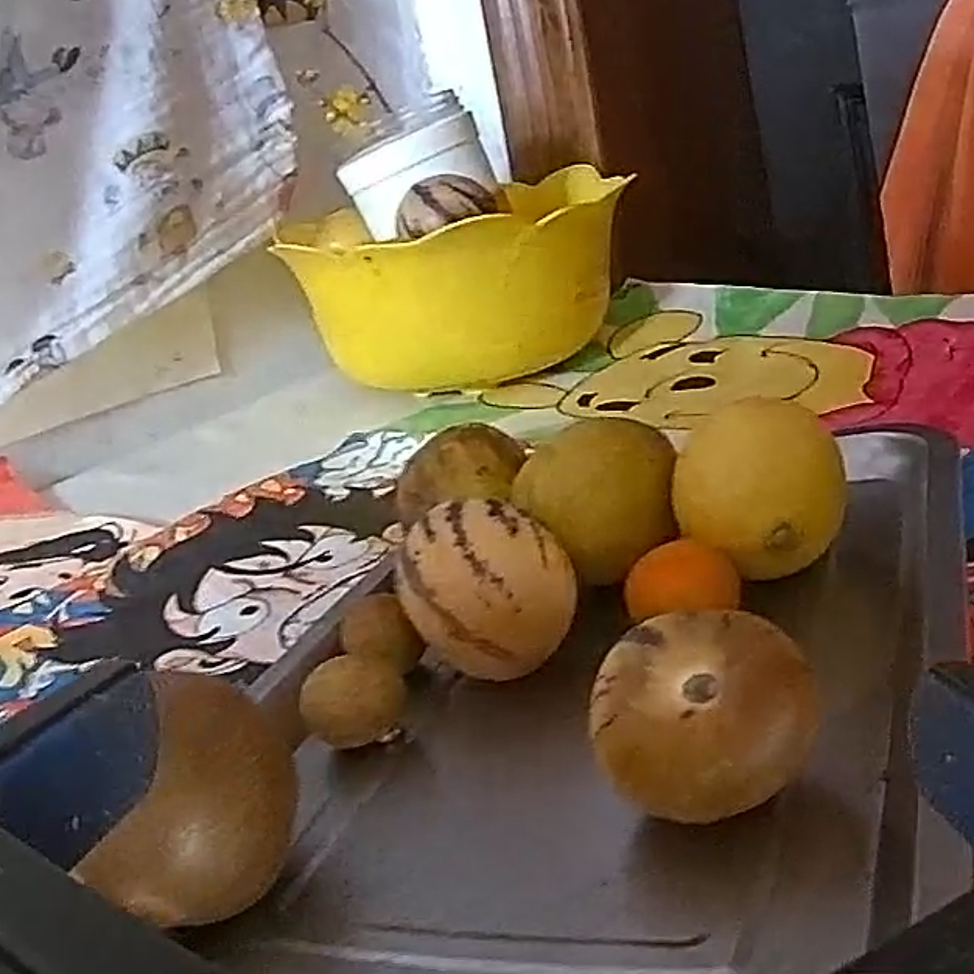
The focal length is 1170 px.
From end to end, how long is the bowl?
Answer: Approximately 16.8 cm.
